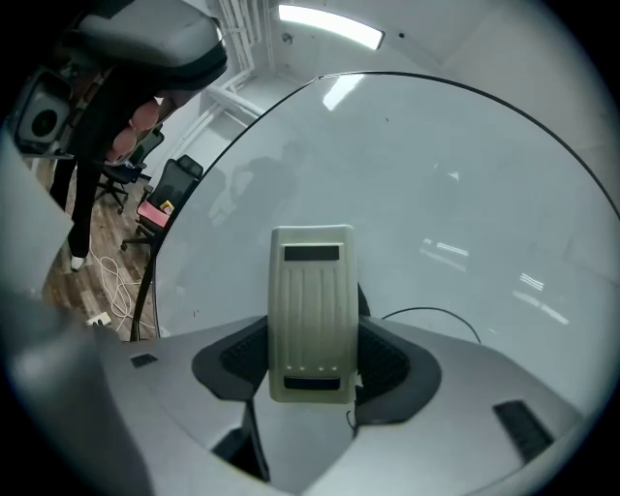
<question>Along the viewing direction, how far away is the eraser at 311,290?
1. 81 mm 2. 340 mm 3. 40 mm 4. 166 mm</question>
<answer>1.</answer>
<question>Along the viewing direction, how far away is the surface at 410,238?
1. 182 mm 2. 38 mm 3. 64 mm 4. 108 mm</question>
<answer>4.</answer>
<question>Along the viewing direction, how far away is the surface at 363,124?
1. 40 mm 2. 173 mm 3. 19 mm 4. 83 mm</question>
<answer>2.</answer>
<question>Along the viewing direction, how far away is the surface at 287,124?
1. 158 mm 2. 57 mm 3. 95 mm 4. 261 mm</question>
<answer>4.</answer>
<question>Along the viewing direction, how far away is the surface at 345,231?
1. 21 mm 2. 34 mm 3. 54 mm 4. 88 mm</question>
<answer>4.</answer>
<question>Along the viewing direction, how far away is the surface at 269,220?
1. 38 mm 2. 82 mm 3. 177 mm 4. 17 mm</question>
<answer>3.</answer>
